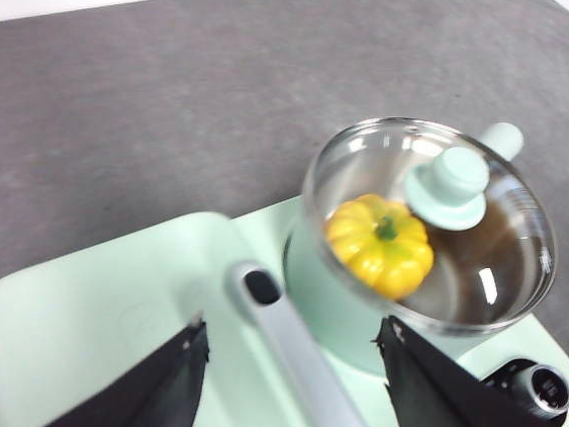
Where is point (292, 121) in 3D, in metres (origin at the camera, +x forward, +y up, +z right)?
(0.515, 0.102, 0.009)

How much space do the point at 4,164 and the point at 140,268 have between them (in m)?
0.220

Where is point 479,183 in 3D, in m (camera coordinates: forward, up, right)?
(0.247, 0.016, 0.106)

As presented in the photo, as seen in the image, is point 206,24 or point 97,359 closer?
point 97,359

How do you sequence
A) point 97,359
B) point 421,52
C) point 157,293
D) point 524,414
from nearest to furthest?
point 524,414
point 97,359
point 157,293
point 421,52

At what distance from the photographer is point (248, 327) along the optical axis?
0.276 m

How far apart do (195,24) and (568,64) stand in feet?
1.792

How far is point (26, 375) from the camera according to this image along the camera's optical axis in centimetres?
24.4

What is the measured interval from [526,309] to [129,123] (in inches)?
15.37

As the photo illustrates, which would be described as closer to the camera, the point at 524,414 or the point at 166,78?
the point at 524,414

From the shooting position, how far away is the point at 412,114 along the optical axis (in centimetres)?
55.7

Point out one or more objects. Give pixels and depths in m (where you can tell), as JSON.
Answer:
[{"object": "lid", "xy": [432, 227]}, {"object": "pumpkin", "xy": [380, 244], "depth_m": 0.313}]

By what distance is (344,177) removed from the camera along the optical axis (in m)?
0.328

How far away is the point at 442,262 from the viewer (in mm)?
356

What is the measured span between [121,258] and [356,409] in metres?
0.167

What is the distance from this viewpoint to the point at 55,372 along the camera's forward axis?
247 millimetres

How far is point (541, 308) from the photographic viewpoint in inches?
16.91

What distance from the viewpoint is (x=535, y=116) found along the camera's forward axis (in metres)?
0.597
